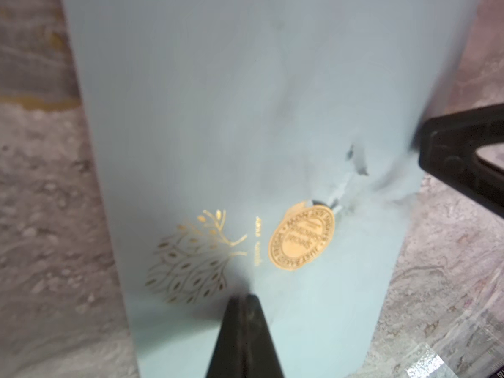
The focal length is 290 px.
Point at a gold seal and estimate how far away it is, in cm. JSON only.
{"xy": [302, 237], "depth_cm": 9.7}
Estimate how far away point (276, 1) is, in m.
0.062
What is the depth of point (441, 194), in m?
0.124
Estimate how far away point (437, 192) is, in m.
0.122
